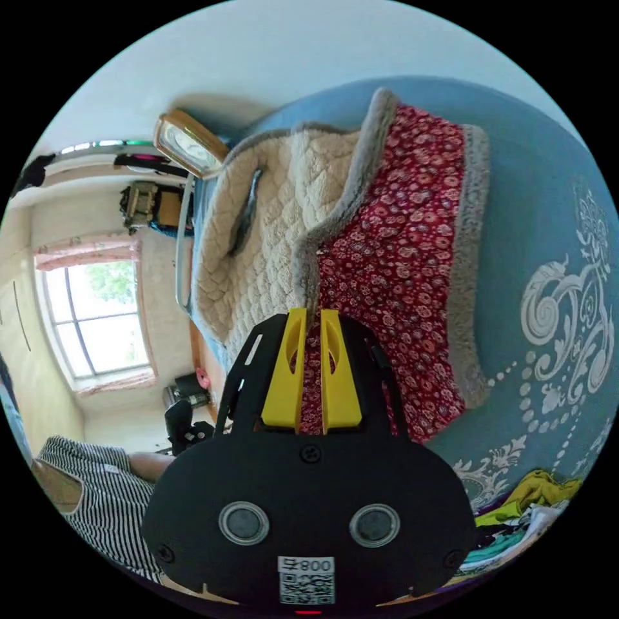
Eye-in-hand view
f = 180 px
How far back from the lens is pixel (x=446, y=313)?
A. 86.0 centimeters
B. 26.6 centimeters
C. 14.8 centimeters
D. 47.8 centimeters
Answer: C. 14.8 centimeters
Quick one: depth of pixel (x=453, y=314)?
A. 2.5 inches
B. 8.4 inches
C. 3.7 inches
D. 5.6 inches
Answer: D. 5.6 inches
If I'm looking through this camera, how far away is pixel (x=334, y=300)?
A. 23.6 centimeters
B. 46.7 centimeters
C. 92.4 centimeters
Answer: A. 23.6 centimeters
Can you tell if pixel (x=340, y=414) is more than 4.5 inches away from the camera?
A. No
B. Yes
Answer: A. No
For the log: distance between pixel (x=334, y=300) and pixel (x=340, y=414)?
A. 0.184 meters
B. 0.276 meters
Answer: A. 0.184 meters
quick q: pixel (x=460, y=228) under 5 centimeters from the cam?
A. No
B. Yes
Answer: A. No
